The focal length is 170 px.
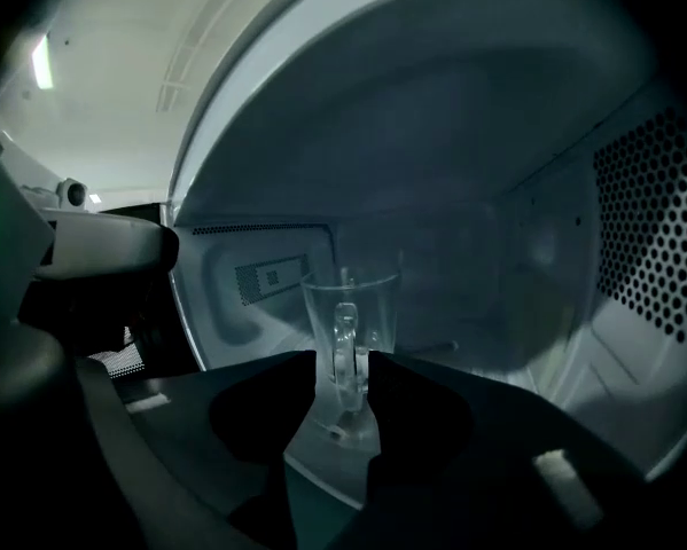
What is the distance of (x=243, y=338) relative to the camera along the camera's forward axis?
8.55 inches

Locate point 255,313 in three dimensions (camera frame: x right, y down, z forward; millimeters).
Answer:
(-130, 57, 238)

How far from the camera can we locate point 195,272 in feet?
0.52

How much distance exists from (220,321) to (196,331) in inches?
1.31

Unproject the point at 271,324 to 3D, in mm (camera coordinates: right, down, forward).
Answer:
(-116, 81, 263)

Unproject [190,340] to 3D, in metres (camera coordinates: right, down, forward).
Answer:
(-0.172, 0.076, 0.152)

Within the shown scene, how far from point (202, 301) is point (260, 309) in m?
0.09

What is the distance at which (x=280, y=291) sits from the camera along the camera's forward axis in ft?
0.92

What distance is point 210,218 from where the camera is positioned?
0.16 metres

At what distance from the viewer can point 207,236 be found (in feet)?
0.55

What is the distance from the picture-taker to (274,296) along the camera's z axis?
271 millimetres

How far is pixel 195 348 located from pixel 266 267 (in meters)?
0.15

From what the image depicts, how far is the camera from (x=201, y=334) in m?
0.16

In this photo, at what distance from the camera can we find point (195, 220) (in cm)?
15.0

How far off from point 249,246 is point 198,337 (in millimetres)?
134

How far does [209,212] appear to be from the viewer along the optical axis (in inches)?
6.05
